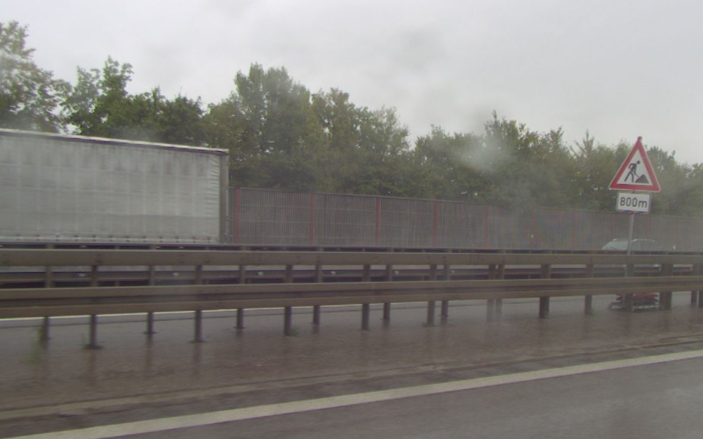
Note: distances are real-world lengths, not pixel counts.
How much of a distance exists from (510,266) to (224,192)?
10.6 m

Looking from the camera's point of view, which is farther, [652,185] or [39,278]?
[652,185]

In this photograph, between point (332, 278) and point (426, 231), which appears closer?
point (332, 278)

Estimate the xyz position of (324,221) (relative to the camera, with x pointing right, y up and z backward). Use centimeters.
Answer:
(-136, -10, -3181)

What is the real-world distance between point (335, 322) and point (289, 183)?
71.8 feet

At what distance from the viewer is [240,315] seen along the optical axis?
31.2 ft

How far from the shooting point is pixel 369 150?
119 feet

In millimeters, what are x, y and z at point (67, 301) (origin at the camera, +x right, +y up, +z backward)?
(-3185, -886, -6900)

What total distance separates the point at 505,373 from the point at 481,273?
5.41 metres

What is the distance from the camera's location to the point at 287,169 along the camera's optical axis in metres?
33.4

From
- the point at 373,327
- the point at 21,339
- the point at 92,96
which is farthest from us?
the point at 92,96

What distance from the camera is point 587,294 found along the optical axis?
13.6 metres

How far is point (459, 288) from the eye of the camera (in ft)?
33.4

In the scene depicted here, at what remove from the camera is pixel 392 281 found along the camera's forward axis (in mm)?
9512

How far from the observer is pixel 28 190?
17.0 m

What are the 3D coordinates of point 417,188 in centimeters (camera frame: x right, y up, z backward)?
(385, 175, -3712)

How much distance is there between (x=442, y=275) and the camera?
37.5ft

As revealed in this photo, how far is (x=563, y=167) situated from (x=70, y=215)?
13125 millimetres

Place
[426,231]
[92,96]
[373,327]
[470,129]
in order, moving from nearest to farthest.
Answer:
[373,327], [92,96], [426,231], [470,129]

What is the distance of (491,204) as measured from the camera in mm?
38246

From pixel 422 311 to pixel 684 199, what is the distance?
19.8 ft

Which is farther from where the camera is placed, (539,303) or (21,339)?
(539,303)

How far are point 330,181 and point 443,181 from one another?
963 centimetres
